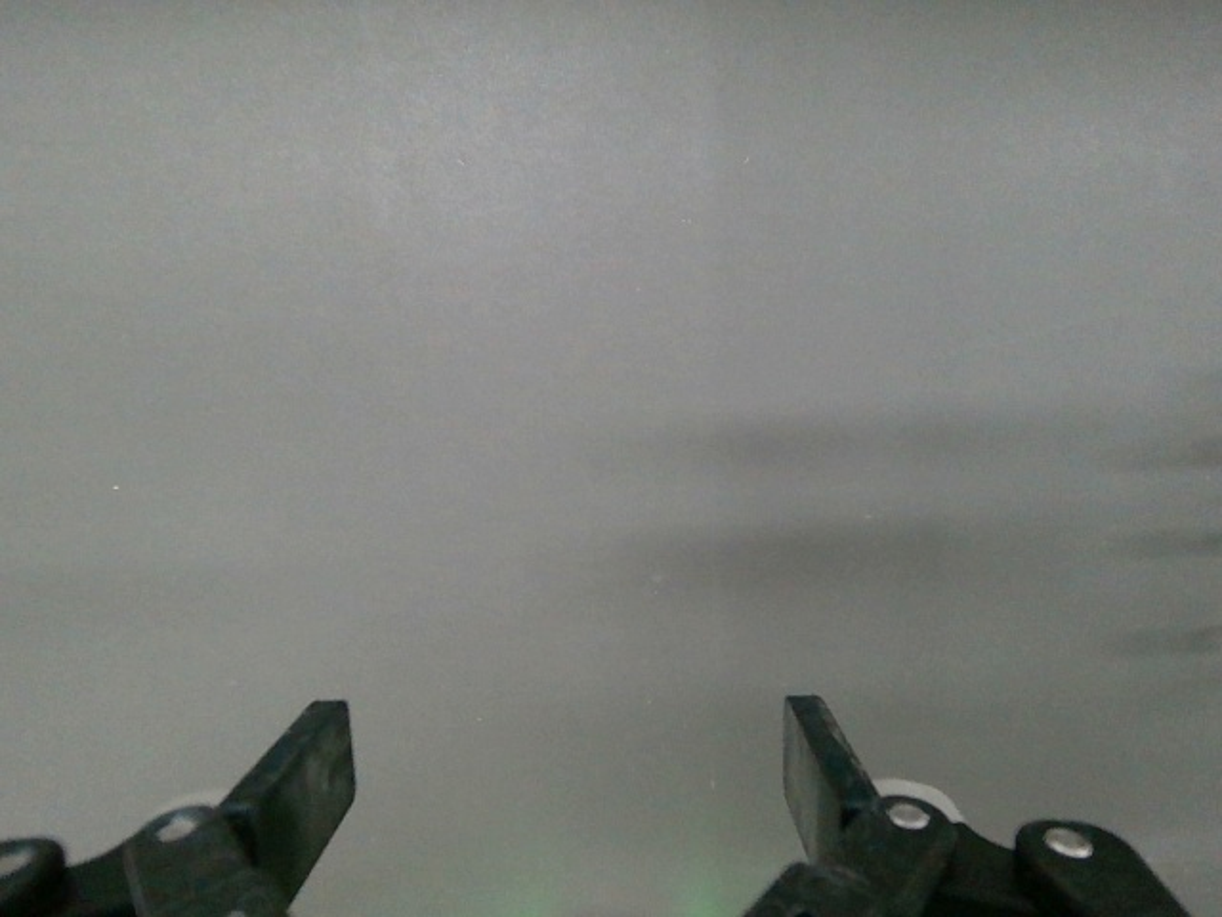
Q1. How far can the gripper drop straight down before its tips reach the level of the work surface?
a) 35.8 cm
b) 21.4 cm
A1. a

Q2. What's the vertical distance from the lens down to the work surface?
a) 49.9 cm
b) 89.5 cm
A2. a

